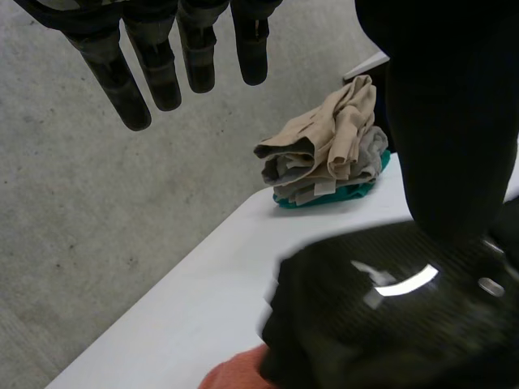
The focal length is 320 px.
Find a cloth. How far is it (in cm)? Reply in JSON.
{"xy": [327, 134], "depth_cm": 50.9}
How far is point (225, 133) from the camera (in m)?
0.941
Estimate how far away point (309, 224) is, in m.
0.590
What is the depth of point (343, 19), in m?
1.804
